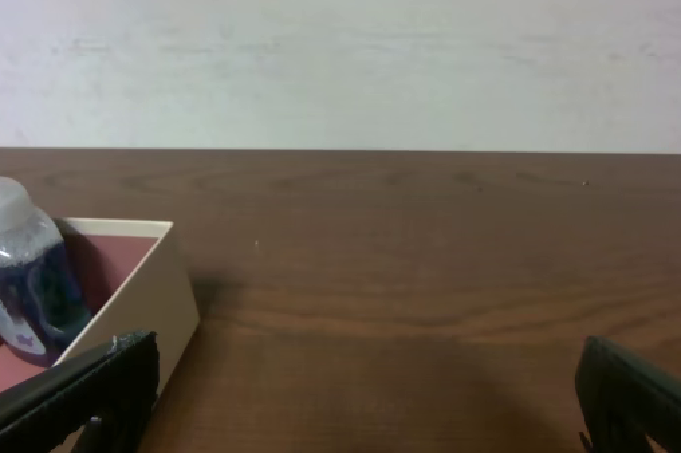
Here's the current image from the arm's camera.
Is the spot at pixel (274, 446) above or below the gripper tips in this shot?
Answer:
below
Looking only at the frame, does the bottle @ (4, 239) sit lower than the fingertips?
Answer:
no
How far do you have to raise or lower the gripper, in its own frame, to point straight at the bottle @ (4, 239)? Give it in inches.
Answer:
down: 1.9 in
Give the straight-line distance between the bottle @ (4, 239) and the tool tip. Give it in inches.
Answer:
approximately 10.2 in
